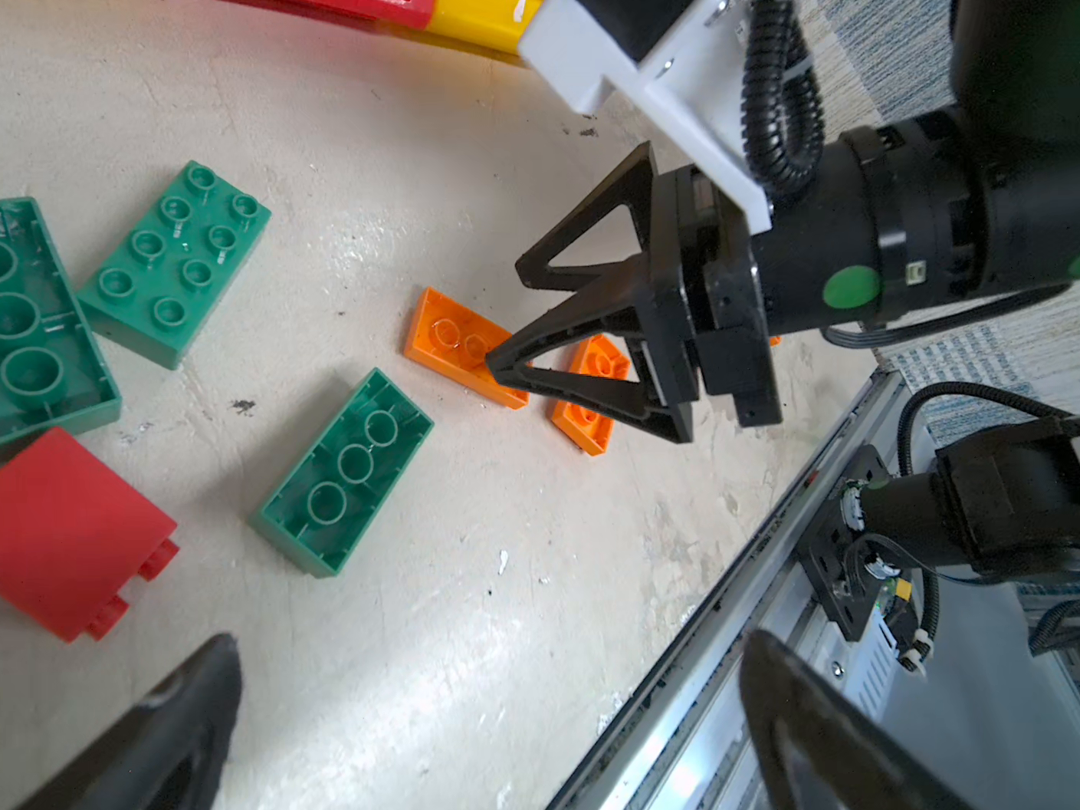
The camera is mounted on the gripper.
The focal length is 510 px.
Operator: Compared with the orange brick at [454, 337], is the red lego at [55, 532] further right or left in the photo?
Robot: Left.
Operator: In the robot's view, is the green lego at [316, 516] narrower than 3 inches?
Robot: Yes.
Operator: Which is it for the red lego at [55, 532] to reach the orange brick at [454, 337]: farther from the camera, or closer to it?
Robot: Farther.
